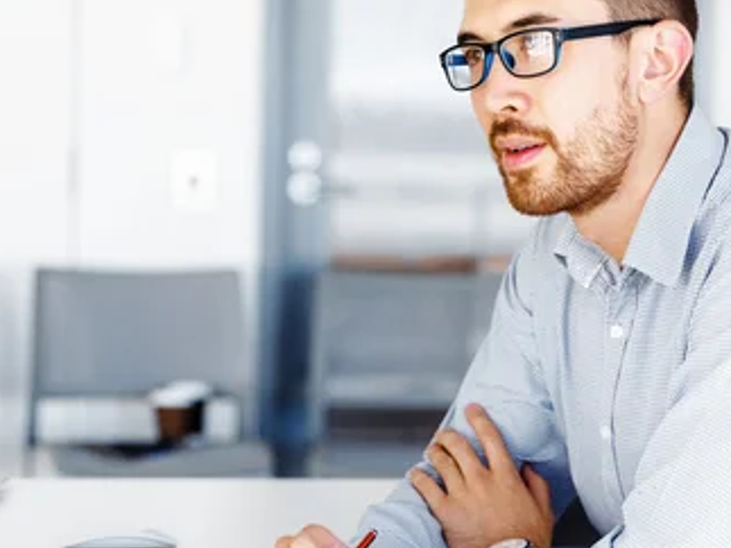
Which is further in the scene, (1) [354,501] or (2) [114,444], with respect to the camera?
(2) [114,444]

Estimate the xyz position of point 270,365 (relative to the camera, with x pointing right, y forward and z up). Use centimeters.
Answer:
(-26, 424, -25)

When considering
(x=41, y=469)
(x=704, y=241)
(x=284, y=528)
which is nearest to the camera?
(x=704, y=241)

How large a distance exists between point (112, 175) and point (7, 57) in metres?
0.41

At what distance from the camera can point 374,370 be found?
4.25m

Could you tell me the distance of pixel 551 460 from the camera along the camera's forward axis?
1.86m

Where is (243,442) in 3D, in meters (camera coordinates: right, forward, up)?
(-0.30, 3.77, -0.41)

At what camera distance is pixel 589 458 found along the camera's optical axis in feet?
5.69

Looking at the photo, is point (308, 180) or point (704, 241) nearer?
point (704, 241)

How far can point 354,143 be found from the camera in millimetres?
4212

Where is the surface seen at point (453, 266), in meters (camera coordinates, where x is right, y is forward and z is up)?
(0.24, 4.30, 0.02)

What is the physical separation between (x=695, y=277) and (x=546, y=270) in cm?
31

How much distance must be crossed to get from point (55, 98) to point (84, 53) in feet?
0.47

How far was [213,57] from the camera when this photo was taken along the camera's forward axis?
411cm

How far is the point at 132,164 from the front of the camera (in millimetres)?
4091

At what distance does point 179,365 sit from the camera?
399 cm

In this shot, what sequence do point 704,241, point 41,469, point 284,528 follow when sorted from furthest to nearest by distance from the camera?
point 41,469 → point 284,528 → point 704,241

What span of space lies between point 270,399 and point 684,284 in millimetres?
2753

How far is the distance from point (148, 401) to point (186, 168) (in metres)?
0.63

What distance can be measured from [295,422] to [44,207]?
906 millimetres

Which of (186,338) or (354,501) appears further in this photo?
(186,338)

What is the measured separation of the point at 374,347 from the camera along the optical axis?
424 centimetres

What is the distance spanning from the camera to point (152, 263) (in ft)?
13.5
